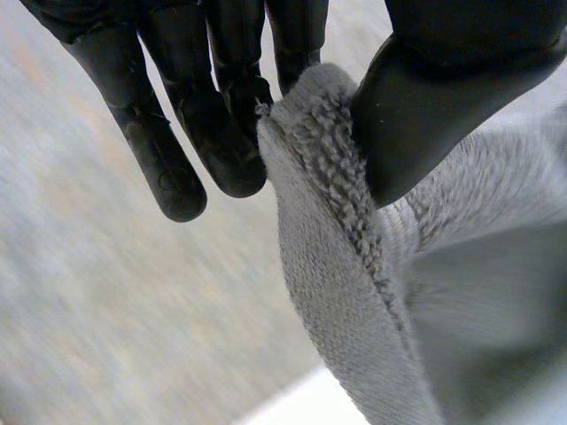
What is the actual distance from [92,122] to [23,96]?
0.294ft

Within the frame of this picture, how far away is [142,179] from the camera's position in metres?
0.50

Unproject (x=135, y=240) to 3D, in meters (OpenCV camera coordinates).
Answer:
(-0.209, 0.035, 0.488)

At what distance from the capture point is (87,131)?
48.1 cm

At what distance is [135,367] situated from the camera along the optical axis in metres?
0.48

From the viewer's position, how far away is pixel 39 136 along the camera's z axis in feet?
1.53

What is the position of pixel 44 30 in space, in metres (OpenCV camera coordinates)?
(-0.331, -0.256, 0.477)

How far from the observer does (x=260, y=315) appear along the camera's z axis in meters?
0.53

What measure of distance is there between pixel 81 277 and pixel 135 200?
12.6 cm

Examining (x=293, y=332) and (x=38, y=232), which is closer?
(x=38, y=232)

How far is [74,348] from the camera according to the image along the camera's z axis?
18.13 inches

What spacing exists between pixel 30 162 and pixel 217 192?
0.25 metres

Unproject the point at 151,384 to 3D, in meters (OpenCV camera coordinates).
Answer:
(-0.185, 0.237, 0.482)

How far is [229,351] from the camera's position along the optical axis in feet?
1.67

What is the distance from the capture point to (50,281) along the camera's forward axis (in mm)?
458

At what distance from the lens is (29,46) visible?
47.0cm

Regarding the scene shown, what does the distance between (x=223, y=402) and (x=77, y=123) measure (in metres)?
0.45

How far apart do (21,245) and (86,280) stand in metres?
0.09

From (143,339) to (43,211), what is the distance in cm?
22.0
